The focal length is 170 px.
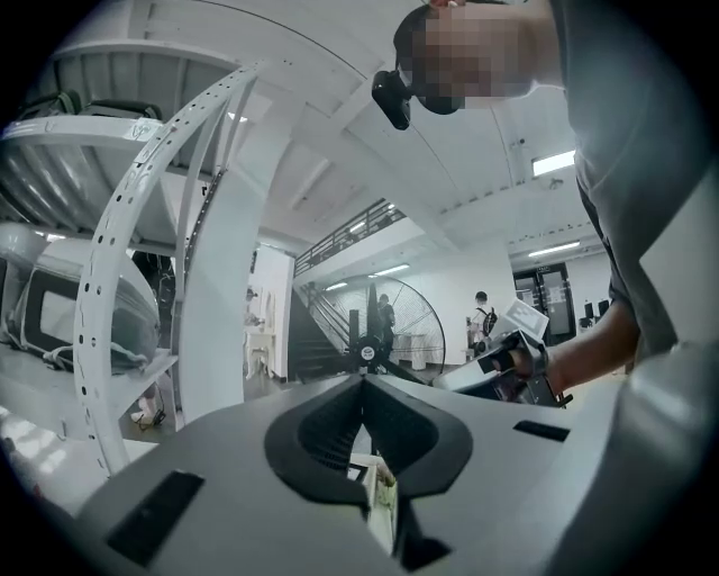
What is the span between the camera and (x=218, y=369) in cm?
49.8

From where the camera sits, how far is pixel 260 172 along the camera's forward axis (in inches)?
24.87

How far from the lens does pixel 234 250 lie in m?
0.574

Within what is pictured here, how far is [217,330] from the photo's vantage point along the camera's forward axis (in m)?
0.515

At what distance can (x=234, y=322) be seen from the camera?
0.568m

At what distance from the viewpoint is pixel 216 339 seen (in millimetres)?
508

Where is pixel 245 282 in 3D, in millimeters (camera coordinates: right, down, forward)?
(-458, -31, 610)

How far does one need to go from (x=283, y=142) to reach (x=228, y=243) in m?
0.651

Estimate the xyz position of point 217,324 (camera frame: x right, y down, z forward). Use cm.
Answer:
(-52.4, 12.5, 51.6)

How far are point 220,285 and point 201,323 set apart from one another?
0.156 meters

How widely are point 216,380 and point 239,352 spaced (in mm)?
144

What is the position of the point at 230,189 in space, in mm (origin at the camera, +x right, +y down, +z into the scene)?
(-527, -414, 541)

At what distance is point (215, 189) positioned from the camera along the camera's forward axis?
498 millimetres

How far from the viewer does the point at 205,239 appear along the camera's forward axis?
0.483 metres

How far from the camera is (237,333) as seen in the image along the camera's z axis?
57.4 cm

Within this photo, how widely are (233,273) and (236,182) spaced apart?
0.390m
